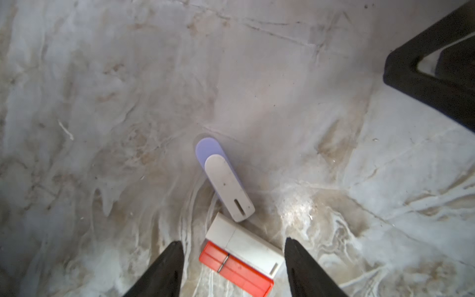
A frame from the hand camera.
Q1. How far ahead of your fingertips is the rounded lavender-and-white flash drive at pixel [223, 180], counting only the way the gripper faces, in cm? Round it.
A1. 3 centimeters.

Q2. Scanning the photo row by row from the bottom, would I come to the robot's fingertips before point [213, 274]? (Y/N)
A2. N.

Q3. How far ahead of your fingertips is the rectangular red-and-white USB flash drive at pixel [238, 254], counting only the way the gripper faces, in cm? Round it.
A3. 1 centimeter.

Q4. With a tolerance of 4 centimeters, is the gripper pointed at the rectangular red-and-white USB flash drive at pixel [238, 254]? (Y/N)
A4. Y.

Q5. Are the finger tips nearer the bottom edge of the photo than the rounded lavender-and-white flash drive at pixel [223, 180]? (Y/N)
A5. Y.

